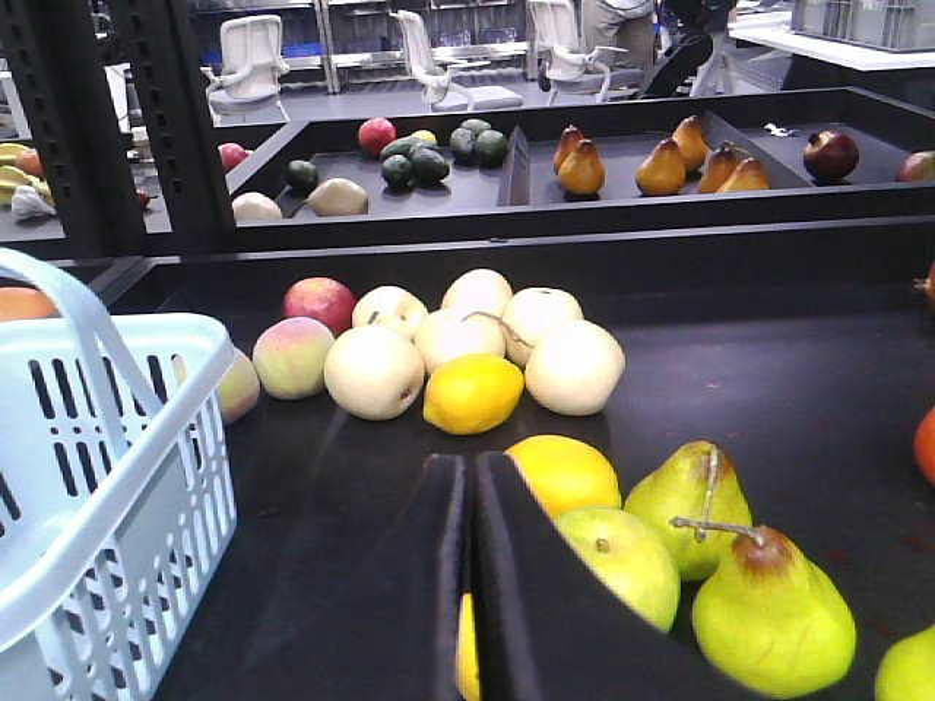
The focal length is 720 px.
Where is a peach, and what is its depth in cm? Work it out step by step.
Pixel: (289, 351)
Endpoints: (293, 317), (293, 399)
Size in pixels = 399 − 317 = 82 px
Actual size ≈ 7.7 cm
Distance = focal length × actual size ÷ size in pixels = 720 × 7.7 ÷ 82 = 67.6 cm
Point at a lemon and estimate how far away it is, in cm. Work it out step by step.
Pixel: (475, 387)
Endpoints: (425, 394), (520, 394)
Size in pixels = 520 − 425 = 95 px
Actual size ≈ 7.9 cm
Distance = focal length × actual size ÷ size in pixels = 720 × 7.9 ÷ 95 = 59.9 cm
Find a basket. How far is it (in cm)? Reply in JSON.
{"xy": [119, 514], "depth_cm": 32.2}
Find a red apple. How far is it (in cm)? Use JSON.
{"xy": [833, 154], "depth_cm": 112.2}
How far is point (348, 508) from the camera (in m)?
0.533
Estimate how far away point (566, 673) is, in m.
0.062
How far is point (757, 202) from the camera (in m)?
0.899
